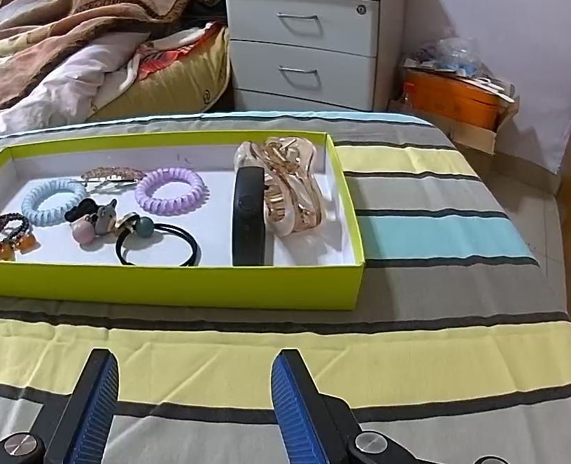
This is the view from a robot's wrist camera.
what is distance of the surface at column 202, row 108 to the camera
Looks like 41.4 inches.
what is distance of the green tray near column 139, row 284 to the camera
Looks like 8.4 inches.
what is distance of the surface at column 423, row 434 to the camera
Looks like 6.9 inches.
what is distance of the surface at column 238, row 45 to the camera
Looks like 40.8 inches.
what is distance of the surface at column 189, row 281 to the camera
Looks like 8.4 inches.
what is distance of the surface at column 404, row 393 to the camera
Looks like 7.6 inches.
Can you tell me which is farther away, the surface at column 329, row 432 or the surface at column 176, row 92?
That's the surface at column 176, row 92.
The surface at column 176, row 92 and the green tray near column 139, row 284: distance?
Somewhere around 33.4 inches.
